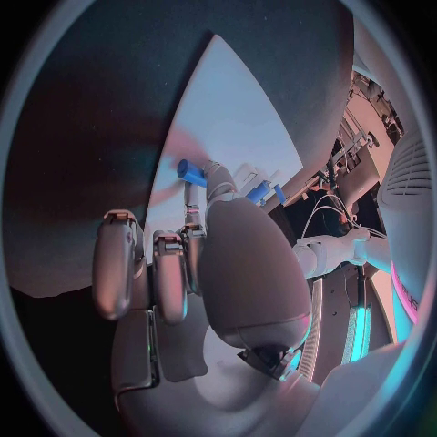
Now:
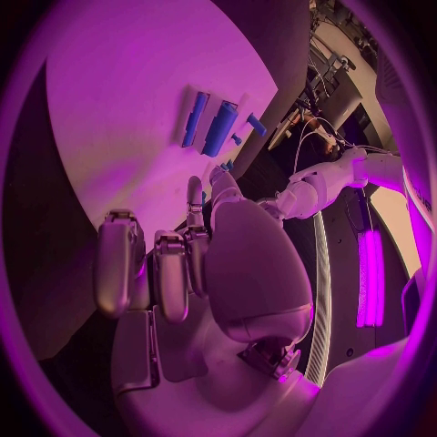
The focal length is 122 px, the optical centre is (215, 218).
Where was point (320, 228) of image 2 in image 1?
[317, 296]
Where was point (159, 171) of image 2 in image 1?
[204, 208]
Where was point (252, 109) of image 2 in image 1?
[278, 182]
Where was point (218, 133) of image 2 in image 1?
[252, 199]
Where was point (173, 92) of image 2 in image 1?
[235, 167]
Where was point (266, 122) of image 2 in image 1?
[286, 188]
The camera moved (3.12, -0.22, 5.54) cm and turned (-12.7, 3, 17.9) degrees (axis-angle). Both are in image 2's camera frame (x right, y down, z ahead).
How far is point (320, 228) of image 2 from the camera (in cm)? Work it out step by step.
Same point in image 1: (317, 296)
Lens distortion: too large to triangulate
Depth ~ 228.1 cm
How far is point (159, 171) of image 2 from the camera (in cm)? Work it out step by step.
Same point in image 1: (204, 208)
Lens distortion: too large to triangulate
Depth ~ 14.1 cm
